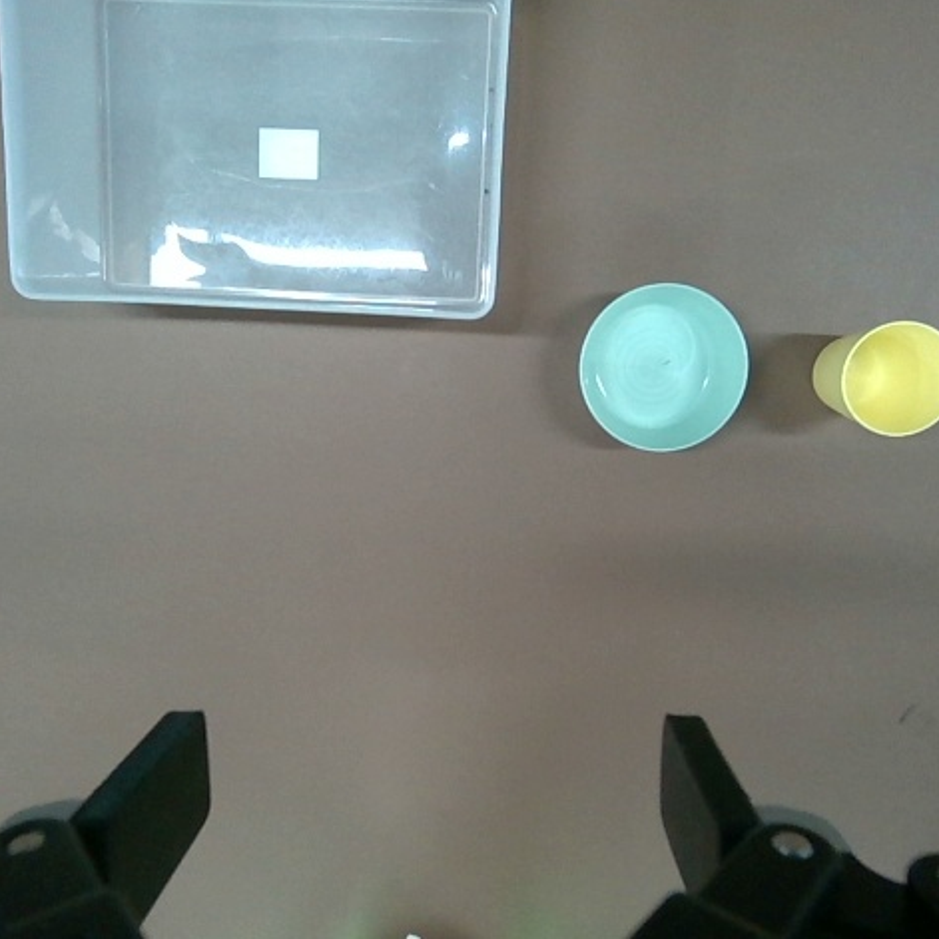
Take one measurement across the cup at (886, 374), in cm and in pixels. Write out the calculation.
True size ~ 8.0 cm
Edges: (873, 329), (905, 436)
Size in the image = sqrt((905 - 873)**2 + (436 - 329)**2) = 112 px
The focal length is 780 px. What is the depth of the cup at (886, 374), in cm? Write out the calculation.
Distance from the camera = focal length * true size / size in the image = 780 * 8.0 / 112 = 55.7 cm
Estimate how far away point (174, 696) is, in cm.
65.2
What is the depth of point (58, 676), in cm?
65.4
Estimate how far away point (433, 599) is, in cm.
62.9
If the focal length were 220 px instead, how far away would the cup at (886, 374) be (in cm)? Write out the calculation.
Distance from the camera = focal length * true size / size in the image = 220 * 8.0 / 112 = 15.7 cm
